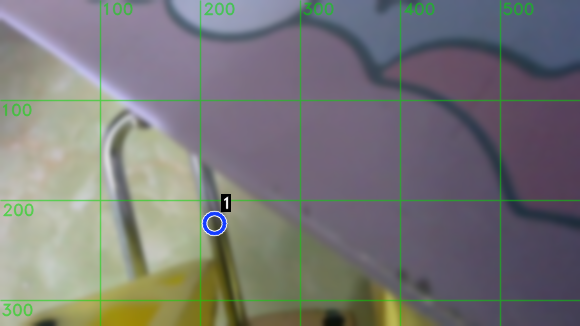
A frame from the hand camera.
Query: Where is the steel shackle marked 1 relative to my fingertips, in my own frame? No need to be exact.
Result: 2 cm to the left; 2 cm up; 0 cm back
